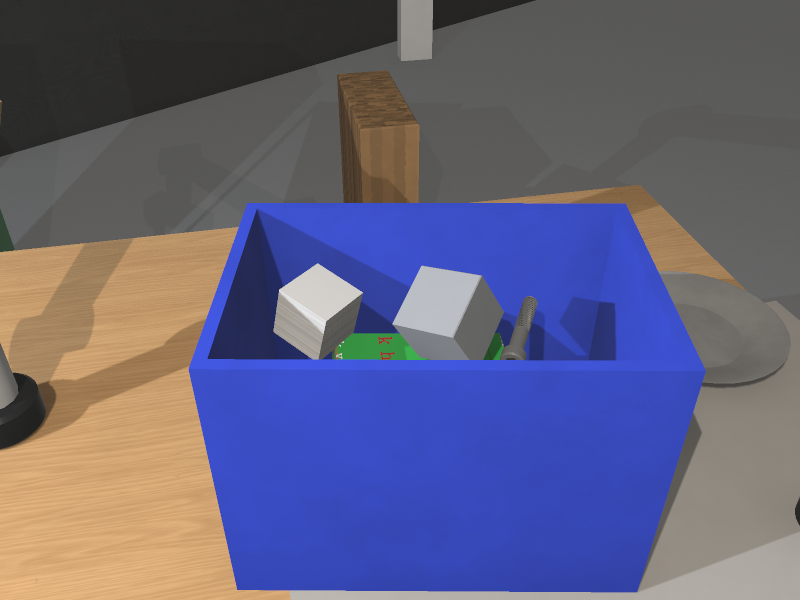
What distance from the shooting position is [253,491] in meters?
0.504

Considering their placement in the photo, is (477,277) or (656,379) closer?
(656,379)

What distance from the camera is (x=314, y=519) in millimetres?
520

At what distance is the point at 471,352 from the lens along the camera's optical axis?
0.523m

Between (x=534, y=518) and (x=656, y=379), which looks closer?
(x=656, y=379)

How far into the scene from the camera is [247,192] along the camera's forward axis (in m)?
2.778

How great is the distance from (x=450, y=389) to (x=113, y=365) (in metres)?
0.464

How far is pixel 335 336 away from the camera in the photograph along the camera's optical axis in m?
0.549

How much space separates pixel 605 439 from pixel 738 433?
29.5 centimetres

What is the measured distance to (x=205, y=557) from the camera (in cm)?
59.3

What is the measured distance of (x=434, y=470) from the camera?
49.0 cm

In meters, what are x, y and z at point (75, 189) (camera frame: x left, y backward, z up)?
(1.200, -2.801, 0.409)

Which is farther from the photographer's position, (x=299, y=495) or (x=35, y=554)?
(x=35, y=554)

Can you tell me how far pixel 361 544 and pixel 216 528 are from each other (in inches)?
5.75

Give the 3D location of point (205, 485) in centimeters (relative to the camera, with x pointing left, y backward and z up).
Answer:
(16.7, -65.1, -16.0)

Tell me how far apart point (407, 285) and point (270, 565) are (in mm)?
244

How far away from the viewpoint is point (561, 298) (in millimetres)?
644
